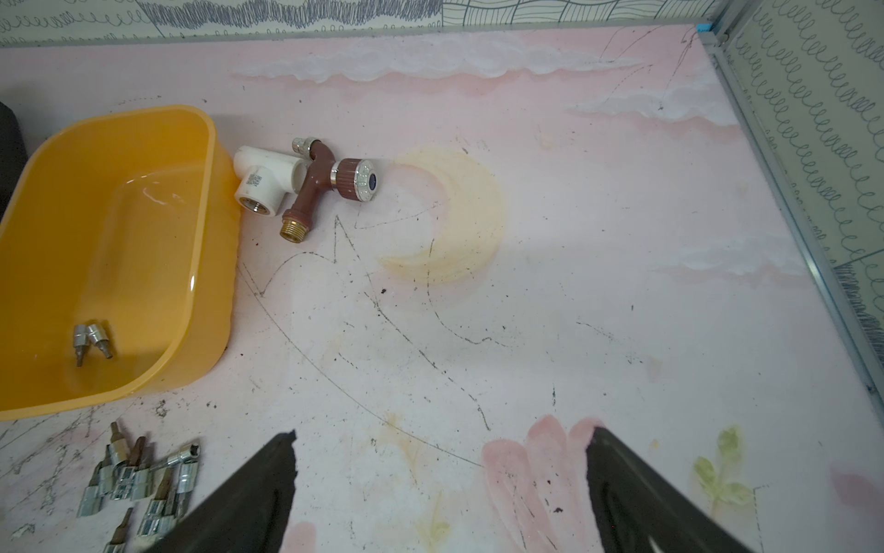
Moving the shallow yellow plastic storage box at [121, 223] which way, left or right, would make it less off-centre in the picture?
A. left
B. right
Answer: B.
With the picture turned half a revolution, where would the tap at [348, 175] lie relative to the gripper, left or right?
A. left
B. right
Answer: B.
